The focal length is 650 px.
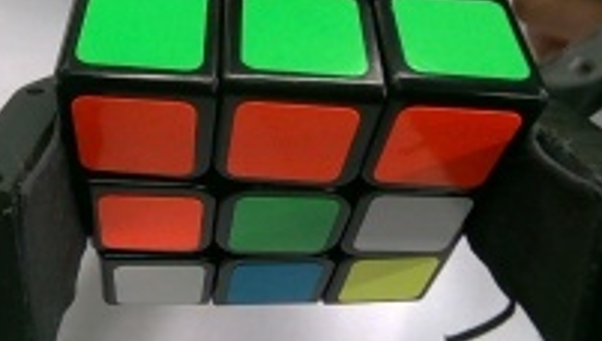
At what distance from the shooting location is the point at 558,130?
81 mm

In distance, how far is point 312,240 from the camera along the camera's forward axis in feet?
0.309

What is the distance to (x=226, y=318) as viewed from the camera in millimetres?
155

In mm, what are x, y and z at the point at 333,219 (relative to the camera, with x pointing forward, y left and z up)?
(90, -4, -6)

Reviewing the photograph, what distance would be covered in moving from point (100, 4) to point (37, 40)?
0.110 m

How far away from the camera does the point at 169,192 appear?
3.21 inches

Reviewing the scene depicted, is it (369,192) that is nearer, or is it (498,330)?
(369,192)

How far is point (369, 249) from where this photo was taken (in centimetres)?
9.7

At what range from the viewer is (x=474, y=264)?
21.3 centimetres

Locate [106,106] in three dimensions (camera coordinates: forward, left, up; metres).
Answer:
(0.069, 0.021, 0.007)

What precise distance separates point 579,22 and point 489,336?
3.78 inches

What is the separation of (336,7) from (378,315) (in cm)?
11.9

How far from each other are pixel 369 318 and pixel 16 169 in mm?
128

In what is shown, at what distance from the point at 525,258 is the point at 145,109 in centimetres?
4.8

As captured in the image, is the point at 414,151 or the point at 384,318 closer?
the point at 414,151

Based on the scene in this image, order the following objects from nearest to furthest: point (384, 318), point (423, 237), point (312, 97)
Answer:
point (312, 97) < point (423, 237) < point (384, 318)

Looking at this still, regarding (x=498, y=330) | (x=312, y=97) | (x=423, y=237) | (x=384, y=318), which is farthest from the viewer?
(x=498, y=330)

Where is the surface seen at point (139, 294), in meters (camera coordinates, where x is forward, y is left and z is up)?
(0.103, 0.026, -0.020)

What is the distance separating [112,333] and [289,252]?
6.1 centimetres

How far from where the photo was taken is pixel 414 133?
0.078m

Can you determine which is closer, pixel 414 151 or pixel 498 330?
pixel 414 151

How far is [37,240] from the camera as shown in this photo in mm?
70

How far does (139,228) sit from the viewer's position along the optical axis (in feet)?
0.285
